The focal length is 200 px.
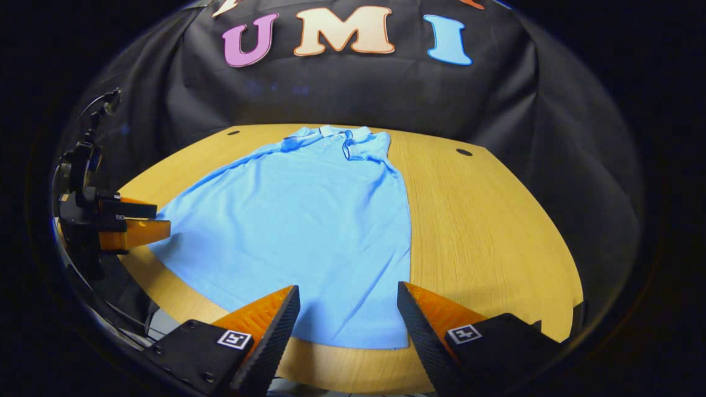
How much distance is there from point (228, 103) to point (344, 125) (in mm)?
544

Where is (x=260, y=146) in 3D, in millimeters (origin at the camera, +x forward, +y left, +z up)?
(501, 263, 173)

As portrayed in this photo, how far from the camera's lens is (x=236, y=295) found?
0.153m

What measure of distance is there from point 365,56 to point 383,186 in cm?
57.1

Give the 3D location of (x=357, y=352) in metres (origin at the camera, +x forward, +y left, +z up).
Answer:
(0.115, -0.005, -0.146)

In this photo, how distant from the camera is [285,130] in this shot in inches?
25.00

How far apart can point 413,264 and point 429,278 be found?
0.026 metres

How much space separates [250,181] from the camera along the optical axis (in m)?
0.334

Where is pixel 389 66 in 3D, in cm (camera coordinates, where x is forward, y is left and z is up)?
(52.8, -13.2, 52.6)

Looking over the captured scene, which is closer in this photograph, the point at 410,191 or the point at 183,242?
the point at 183,242

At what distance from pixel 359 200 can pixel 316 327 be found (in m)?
0.204

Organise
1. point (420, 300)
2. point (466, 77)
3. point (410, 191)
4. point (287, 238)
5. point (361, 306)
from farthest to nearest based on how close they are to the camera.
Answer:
point (466, 77) > point (410, 191) > point (287, 238) > point (361, 306) > point (420, 300)

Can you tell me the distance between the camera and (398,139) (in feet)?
1.911

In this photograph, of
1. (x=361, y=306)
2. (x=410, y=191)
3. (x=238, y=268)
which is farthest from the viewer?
(x=410, y=191)

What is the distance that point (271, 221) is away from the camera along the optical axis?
25.1 cm

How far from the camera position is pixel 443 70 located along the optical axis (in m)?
0.499

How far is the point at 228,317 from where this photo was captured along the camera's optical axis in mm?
77

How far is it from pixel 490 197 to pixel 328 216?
31.1 cm

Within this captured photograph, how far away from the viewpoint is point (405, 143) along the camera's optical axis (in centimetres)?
55.0

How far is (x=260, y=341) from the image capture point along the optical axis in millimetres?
61

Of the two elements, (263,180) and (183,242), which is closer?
(183,242)

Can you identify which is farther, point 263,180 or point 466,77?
point 466,77

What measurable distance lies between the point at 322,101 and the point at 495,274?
762mm
